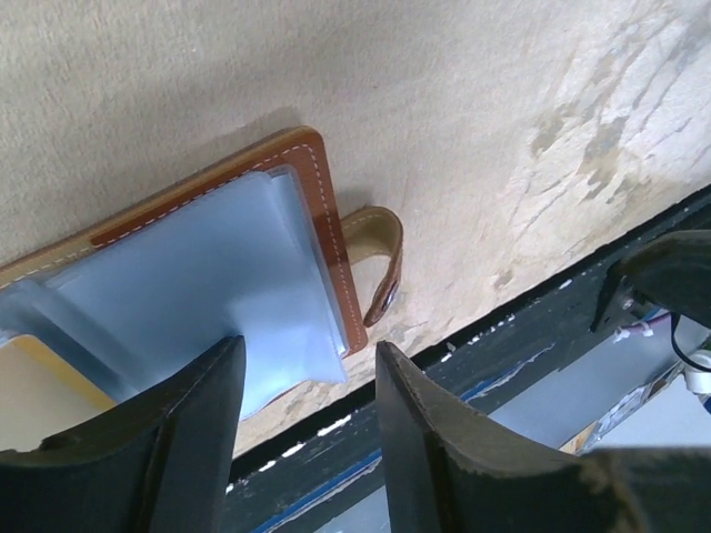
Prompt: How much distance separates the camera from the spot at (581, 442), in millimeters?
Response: 690 mm

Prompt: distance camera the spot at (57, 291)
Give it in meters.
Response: 0.10 m

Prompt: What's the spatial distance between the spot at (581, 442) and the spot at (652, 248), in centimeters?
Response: 71 cm

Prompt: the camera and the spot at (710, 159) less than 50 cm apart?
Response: Yes

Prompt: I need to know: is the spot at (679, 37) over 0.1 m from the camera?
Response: Yes

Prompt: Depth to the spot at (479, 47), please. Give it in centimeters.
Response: 14 cm

